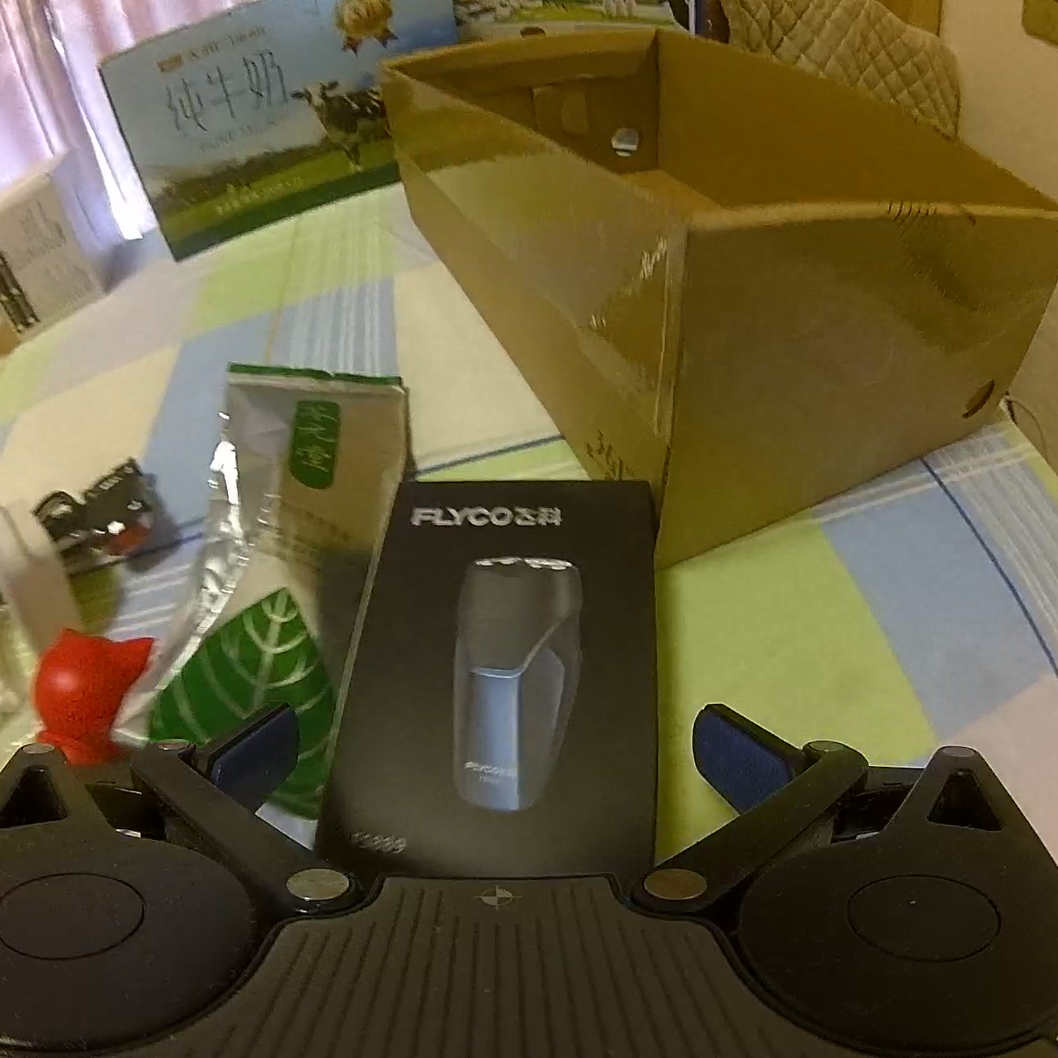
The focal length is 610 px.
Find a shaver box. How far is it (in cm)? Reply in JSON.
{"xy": [495, 744], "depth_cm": 13.7}
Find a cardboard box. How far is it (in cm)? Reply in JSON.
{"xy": [752, 284], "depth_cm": 12.0}
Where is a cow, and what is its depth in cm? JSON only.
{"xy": [355, 119], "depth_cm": 38.2}
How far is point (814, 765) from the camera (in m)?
0.080
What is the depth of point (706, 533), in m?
0.200
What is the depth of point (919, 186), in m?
0.202
